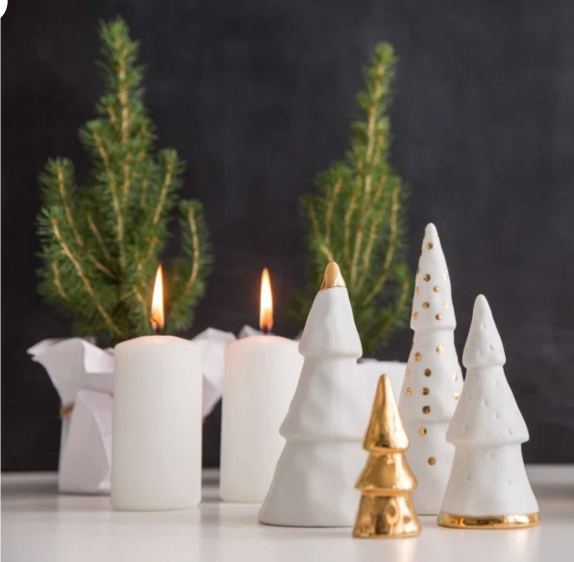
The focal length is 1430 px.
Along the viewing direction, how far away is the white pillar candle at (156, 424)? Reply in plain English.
The depth is 978 millimetres.
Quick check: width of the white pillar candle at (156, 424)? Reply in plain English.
It's about 60 millimetres across.
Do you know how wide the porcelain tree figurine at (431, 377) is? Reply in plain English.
About 38 millimetres, judging by the image.
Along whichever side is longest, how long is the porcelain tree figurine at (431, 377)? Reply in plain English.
About 194 millimetres, I think.
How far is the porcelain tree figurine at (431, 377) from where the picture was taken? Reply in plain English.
It's about 955 millimetres away.
